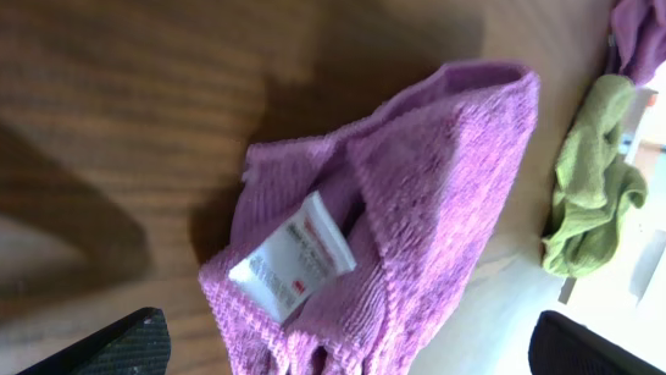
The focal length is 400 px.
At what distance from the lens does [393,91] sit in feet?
0.538

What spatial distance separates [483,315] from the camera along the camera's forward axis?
1.323 feet

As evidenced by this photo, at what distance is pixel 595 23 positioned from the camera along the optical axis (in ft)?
1.180

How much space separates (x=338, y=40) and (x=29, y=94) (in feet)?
0.285

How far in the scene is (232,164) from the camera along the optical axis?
0.118m

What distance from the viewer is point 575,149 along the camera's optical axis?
0.399 m

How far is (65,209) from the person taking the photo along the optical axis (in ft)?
0.292

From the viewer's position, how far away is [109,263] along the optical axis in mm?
101

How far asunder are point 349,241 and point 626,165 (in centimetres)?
53.3

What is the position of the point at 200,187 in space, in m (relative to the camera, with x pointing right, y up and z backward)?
(-0.037, 0.000, -0.113)

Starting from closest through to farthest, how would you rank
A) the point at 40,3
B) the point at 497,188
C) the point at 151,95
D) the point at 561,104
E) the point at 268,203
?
the point at 40,3 → the point at 151,95 → the point at 268,203 → the point at 497,188 → the point at 561,104

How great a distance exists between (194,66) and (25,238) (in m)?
0.053

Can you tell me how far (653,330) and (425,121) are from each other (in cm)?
328.9

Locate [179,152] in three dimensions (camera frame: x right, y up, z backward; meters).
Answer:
(-0.040, 0.009, -0.105)

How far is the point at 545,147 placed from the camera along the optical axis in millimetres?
366

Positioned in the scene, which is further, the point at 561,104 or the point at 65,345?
the point at 561,104

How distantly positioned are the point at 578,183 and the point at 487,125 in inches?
13.57

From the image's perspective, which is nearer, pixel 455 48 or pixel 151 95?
pixel 151 95

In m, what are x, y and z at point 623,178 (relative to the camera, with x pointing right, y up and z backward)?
(0.355, 0.010, -0.468)

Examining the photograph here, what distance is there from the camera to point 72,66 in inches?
3.21

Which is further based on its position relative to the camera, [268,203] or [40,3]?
[268,203]

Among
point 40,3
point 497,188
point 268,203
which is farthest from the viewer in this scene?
point 497,188
